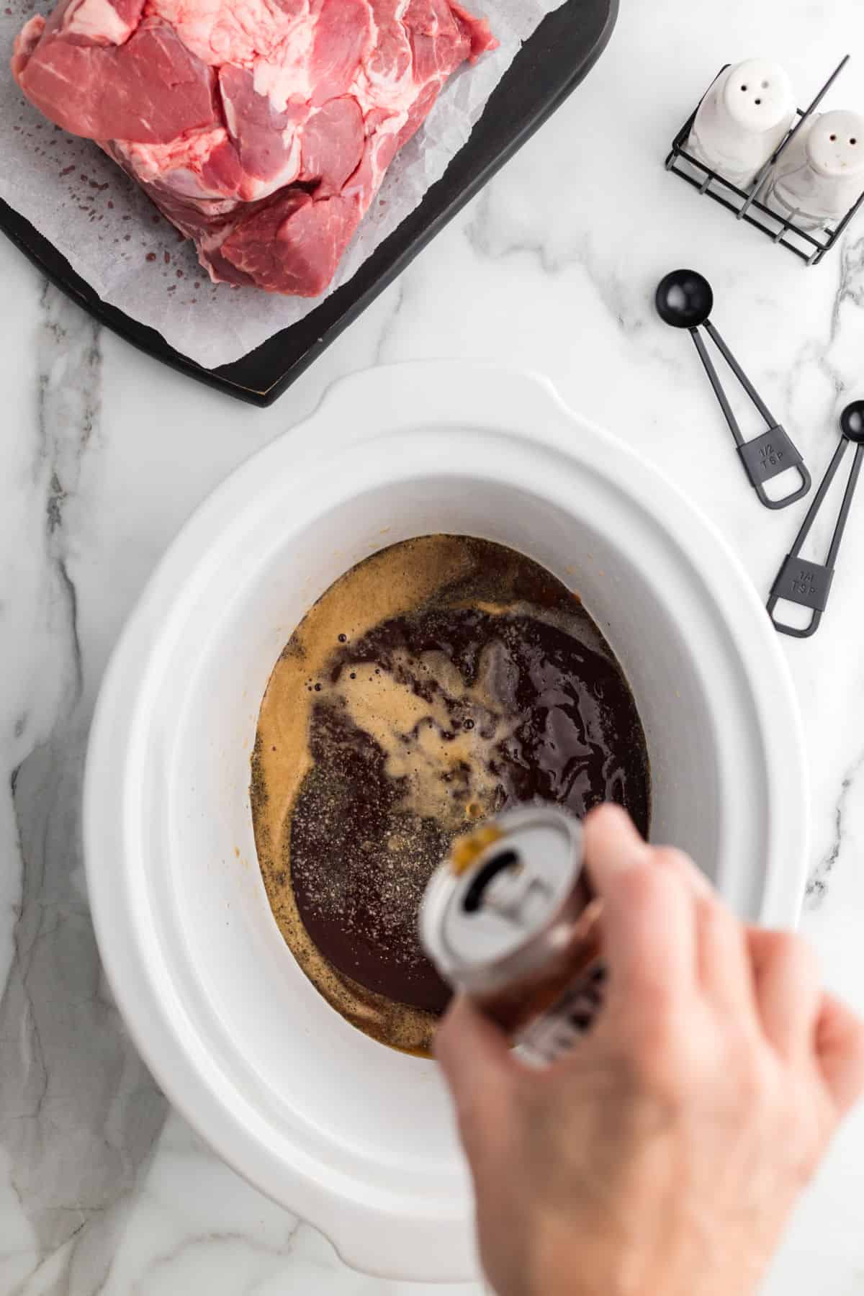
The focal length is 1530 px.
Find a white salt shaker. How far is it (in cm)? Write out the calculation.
Location: (744, 121)
Opposite edges: (718, 173), (772, 63)
Size in the image = √((772 - 718)² + (173 - 63)²) = 123 px
True size ≈ 5.9 cm
Depth = focal length × true size / size in the image = 1530 × 5.9 / 123 = 73.4 cm
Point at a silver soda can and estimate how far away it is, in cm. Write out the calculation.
Location: (521, 928)
Opposite edges: (497, 816), (547, 1063)
Size in the image = √((547 - 497)² + (1063 - 816)²) = 252 px
True size ≈ 7.3 cm
Depth = focal length × true size / size in the image = 1530 × 7.3 / 252 = 44.3 cm
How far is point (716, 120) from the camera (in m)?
0.737
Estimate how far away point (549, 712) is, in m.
0.774
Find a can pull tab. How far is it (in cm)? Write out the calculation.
Location: (505, 889)
Opposite edges: (470, 885), (548, 893)
Size in the image = √((548 - 470)² + (893 - 885)²) = 78 px
True size ≈ 2.3 cm
Depth = focal length × true size / size in the image = 1530 × 2.3 / 78 = 45.1 cm
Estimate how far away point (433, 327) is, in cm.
78.7
